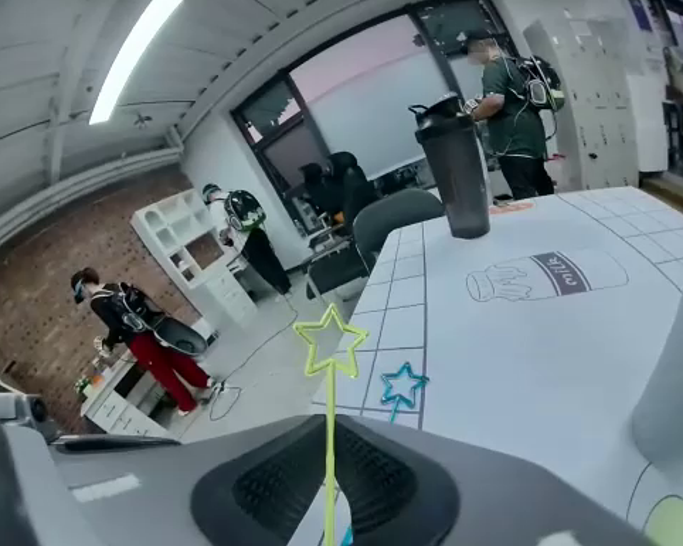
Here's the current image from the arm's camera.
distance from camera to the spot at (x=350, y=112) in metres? 2.35 metres
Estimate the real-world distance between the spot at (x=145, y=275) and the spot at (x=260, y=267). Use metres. 1.46 metres
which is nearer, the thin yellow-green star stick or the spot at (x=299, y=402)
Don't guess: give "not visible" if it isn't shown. the spot at (x=299, y=402)
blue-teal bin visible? nope
